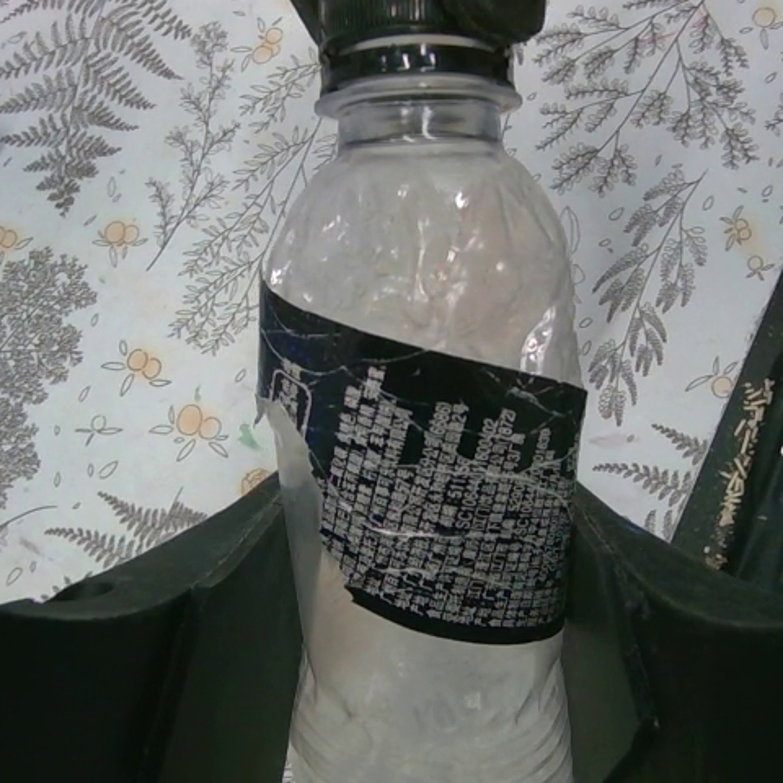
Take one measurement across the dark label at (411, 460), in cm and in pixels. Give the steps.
Real size ≈ 3.9 cm
Endpoints: (364, 606), (445, 356)
Size in the image = √((445 − 364)² + (606 − 356)²) = 263 px
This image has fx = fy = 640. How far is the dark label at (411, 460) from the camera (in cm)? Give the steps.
Distance from the camera = focal length × real size / size in the image = 640 × 3.9 / 263 = 9.5 cm
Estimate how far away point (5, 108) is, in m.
0.302
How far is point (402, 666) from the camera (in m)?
0.095
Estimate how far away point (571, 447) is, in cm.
10.1
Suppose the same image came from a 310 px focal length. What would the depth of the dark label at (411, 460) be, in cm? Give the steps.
Distance from the camera = focal length × real size / size in the image = 310 × 3.9 / 263 = 4.6 cm
